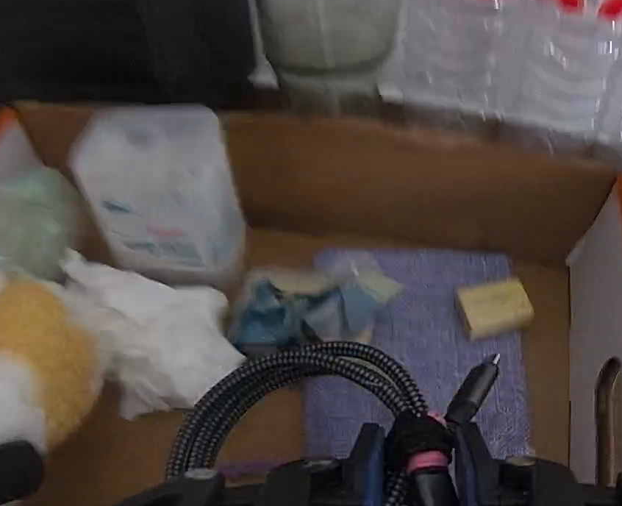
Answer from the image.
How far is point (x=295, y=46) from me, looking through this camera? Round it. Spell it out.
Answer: twenty-eight centimetres
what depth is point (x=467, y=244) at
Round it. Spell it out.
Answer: twenty-six centimetres
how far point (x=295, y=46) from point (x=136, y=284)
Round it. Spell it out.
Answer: fifteen centimetres
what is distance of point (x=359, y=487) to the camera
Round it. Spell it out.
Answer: nine centimetres
